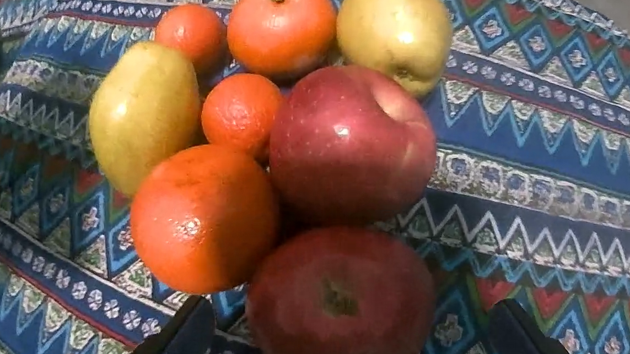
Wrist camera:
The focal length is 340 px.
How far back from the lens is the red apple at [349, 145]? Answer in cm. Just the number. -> 12.0
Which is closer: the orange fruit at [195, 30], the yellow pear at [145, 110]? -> yellow pear
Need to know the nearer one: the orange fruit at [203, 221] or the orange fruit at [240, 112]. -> orange fruit at [203, 221]
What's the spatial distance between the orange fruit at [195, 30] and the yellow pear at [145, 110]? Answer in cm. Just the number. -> 6.4
